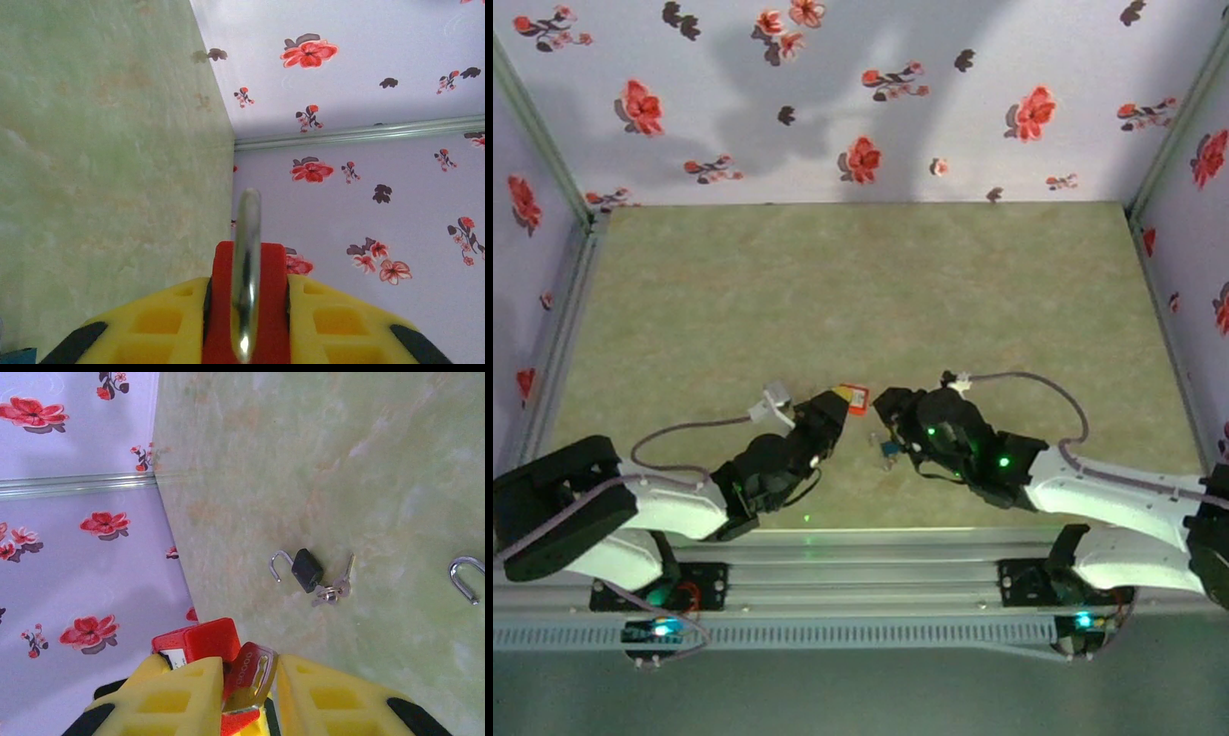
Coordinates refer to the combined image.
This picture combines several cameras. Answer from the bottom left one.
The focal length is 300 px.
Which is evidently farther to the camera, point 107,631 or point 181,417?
point 107,631

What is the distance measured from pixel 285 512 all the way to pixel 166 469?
1.479 ft

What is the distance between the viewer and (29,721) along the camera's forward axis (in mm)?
559

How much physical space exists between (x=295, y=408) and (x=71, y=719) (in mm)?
680

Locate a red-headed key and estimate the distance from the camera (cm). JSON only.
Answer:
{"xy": [256, 673], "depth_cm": 9.3}

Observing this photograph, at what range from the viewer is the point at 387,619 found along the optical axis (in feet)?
0.683

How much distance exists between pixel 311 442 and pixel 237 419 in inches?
5.36

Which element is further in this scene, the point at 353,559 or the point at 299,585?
the point at 299,585

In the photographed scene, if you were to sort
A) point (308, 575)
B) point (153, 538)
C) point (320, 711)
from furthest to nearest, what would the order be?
point (153, 538)
point (308, 575)
point (320, 711)

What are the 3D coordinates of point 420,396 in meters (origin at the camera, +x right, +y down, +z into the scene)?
(0.097, -0.088, 0.162)

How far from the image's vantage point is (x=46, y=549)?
0.691 metres

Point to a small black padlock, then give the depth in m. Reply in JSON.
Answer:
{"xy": [307, 571], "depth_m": 0.260}

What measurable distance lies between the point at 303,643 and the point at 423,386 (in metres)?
0.240

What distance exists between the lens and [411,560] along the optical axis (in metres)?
0.184

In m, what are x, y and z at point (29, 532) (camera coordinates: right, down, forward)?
(-0.511, -0.053, 0.692)

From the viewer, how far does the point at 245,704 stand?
0.088m

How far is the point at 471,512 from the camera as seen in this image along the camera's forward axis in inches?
5.91

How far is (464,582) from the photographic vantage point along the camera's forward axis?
6.27 inches

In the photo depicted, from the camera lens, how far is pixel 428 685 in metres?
0.189
